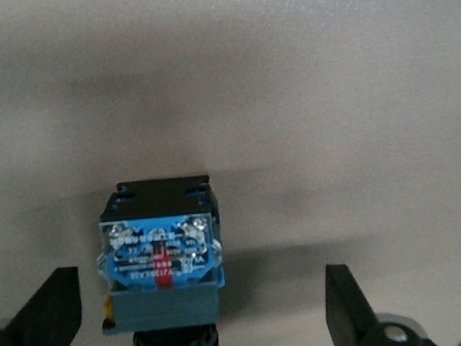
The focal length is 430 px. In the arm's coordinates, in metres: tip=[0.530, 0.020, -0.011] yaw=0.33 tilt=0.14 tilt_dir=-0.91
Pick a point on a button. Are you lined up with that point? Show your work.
Button: at (160, 266)
Going straight down, the gripper lands at: (202, 274)
Error right in the image ≈ -0.011 m
Error up in the image ≈ 0.025 m
Image right, in the arm's axes = (cos(yaw), sin(yaw)) = (cos(0.33), sin(0.33)) = (0.946, 0.324)
Image up, in the arm's axes = (-sin(yaw), cos(yaw)) = (-0.324, 0.946)
Move = error right × image right + error up × image up = -0.011 × (0.946, 0.324) + 0.025 × (-0.324, 0.946) = (-0.019, 0.020) m
Target = tip + move = (0.530, 0.020) + (-0.019, 0.020) = (0.511, 0.040) m
Length of the move = √((-0.019)² + 0.020²) = 0.028 m
Lined up (within 0.02 m)? 0.028 ≥ 0.02, so no
